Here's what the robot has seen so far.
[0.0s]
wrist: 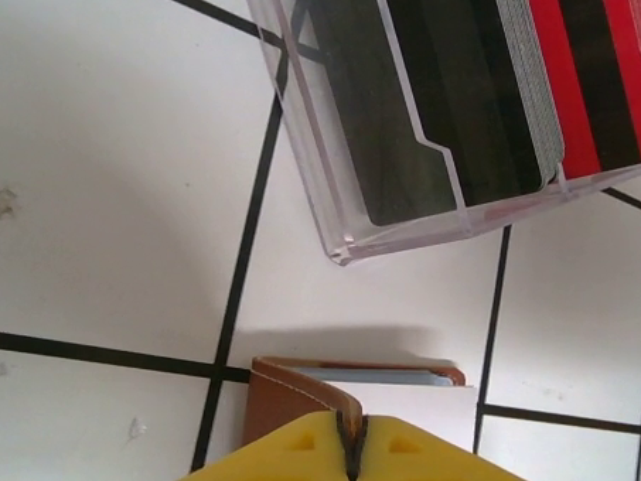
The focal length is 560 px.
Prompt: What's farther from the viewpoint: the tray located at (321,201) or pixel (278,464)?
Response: the tray located at (321,201)

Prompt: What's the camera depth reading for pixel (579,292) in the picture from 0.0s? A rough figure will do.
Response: around 228 mm

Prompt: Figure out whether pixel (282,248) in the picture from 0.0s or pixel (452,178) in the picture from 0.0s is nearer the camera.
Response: pixel (452,178) in the picture from 0.0s

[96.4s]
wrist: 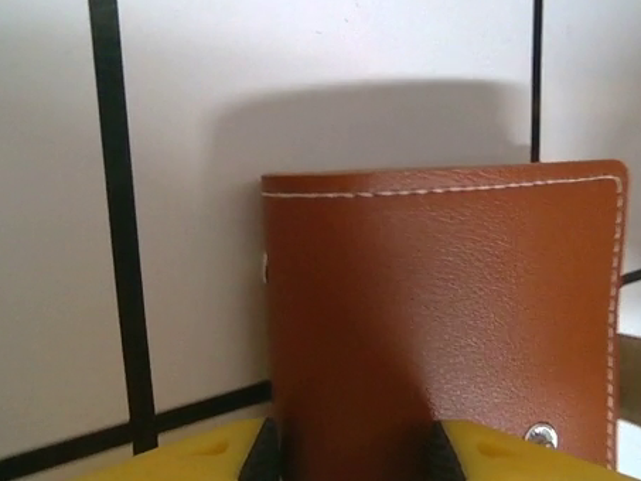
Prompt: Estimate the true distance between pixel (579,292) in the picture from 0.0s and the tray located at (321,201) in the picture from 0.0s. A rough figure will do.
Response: around 125 mm

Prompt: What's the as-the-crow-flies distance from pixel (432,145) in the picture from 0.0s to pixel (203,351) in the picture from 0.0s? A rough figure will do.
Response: around 84 mm

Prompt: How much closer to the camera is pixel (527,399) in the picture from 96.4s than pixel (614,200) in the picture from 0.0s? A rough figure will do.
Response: 140 mm

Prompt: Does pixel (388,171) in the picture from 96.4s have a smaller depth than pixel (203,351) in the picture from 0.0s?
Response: yep

